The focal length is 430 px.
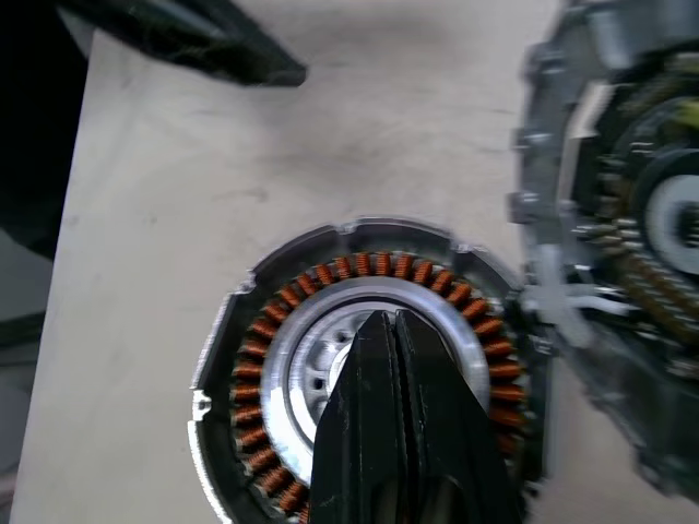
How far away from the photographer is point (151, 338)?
0.463 feet

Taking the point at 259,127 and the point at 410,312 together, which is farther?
the point at 259,127

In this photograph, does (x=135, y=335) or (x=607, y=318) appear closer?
(x=607, y=318)

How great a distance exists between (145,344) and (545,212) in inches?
4.89

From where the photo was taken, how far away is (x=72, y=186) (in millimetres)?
182

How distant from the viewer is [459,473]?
0.194ft

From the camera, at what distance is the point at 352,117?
0.587ft

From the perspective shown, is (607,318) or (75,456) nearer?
(607,318)

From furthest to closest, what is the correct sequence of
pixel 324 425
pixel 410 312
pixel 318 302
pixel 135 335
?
pixel 135 335 > pixel 318 302 > pixel 410 312 > pixel 324 425

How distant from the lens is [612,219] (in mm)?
79

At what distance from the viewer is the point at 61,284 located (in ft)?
0.516

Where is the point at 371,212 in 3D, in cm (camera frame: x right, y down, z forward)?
(0.9, -1.7, 15.5)

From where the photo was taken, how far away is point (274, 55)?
0.110m

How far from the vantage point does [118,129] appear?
19.4 cm

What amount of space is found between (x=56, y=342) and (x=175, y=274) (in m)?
0.045

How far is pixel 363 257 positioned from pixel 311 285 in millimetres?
16

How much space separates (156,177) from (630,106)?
0.164 metres

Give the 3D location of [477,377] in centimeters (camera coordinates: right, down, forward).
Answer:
(3.0, 2.7, 10.0)

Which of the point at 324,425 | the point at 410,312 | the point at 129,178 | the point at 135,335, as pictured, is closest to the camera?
the point at 324,425

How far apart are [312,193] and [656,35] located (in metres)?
0.114

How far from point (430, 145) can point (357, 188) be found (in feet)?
0.110

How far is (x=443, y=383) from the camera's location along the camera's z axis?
0.239ft

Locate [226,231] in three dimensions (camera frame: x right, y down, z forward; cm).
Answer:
(-4.4, -1.0, 15.9)
